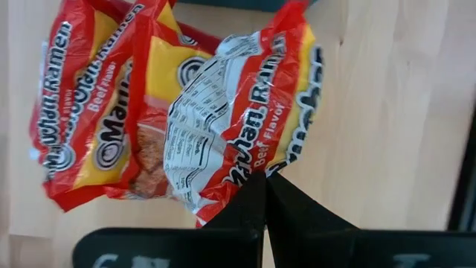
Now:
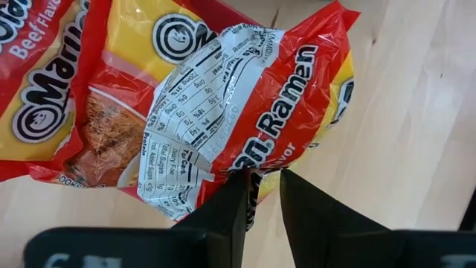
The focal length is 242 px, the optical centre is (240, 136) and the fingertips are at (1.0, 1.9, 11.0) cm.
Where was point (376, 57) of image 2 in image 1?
[346, 57]
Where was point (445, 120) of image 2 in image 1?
[419, 102]
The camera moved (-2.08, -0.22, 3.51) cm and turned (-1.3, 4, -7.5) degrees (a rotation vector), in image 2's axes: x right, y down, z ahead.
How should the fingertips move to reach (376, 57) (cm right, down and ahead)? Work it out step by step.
Same point in image 1: (346, 57)
Lens distortion: small
With the camera's turn undone = (346, 57) rotated by (1.3, -4, 7.5) degrees = (337, 66)
Shift in x = 337 − 376 = -39 px
Pixels from centre = 337 − 240 = 97 px
Depth = (focal length × move right − pixels from centre × move ahead) ÷ shift = (242 × (-2.08) − 97 × 3.51) ÷ (-39) = (-503.36 − 340.47) ÷ (-39) = -843.83 ÷ (-39) = 21.6 cm
Right of the camera ≈ 12.3 cm
Down from the camera ≈ -7.1 cm
From the fingertips = (right, down, depth) − fingertips = (12.3, -7.1, 21.6) − (1.0, 1.9, 11.0) = (11.3, -9.0, 10.6) cm
Between the fingers? no
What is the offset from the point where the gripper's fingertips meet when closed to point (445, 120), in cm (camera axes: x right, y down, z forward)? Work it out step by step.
Same point in image 1: (419, 102)
Lens distortion: small
With the camera's turn undone = (419, 102) rotated by (1.3, -4, 7.5) degrees = (398, 120)
Shift in x = 398 − 445 = -47 px
Pixels from centre = 398 − 240 = 158 px
Depth = (focal length × move right − pixels from centre × move ahead) ÷ shift = (242 × (-2.08) − 158 × 3.51) ÷ (-47) = (-503.36 − 554.58) ÷ (-47) = -1057.94 ÷ (-47) = 22.5 cm
Right of the camera ≈ 19.3 cm
Down from the camera ≈ -1.5 cm
From the fingertips = (right, down, depth) − fingertips = (19.3, -1.5, 22.5) − (1.0, 1.9, 11.0) = (18.3, -3.4, 11.5) cm
Between the fingers? no
